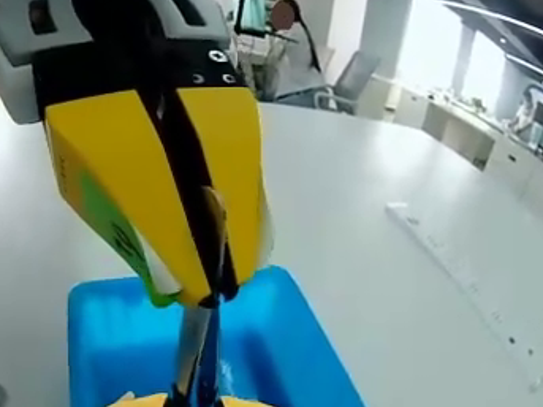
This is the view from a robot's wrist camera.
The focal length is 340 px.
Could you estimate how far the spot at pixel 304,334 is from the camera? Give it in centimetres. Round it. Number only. 17
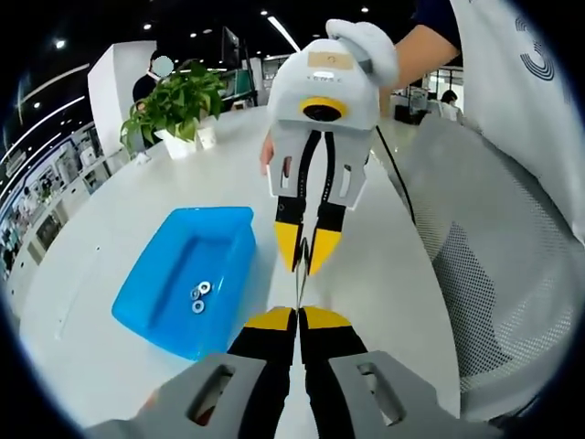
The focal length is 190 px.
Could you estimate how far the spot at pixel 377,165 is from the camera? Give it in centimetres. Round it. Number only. 39
